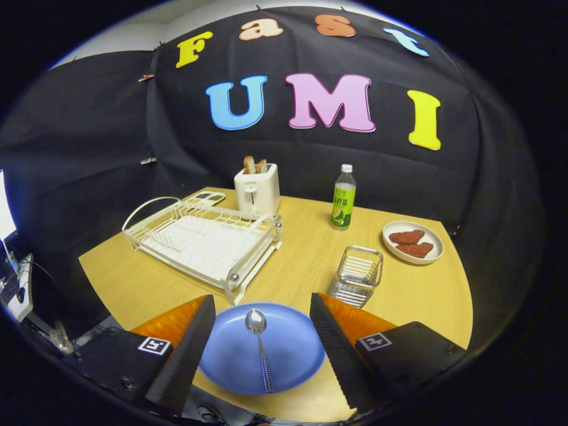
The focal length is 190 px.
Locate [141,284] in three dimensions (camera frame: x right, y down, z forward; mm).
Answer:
(-330, 190, 332)

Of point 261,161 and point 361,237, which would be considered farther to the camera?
point 261,161

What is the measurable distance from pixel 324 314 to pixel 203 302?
85 mm

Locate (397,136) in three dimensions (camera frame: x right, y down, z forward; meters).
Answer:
(0.457, -0.347, 0.617)

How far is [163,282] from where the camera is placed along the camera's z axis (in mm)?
350

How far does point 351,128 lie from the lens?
658 mm

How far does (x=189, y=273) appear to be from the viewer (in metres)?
0.355

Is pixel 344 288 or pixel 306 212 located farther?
pixel 306 212

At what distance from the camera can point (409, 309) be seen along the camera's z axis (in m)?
0.279

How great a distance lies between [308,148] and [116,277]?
83.9 cm

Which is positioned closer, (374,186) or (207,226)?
(207,226)

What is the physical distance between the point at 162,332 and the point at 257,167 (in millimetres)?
614

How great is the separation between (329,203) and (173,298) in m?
0.656

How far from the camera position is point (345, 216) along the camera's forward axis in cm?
55.0

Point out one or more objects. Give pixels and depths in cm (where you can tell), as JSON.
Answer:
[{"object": "white toaster", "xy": [257, 188], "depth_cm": 57.4}, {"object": "green bottle", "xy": [343, 198], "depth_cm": 52.4}, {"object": "wooden table", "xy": [146, 284], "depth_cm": 33.6}, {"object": "small wire basket", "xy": [357, 273]}, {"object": "metal spoon", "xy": [260, 349]}, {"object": "blue plate", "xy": [235, 355], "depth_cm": 21.0}]

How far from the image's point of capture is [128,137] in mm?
739

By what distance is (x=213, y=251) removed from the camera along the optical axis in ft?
1.510

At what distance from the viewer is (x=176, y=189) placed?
42.36 inches
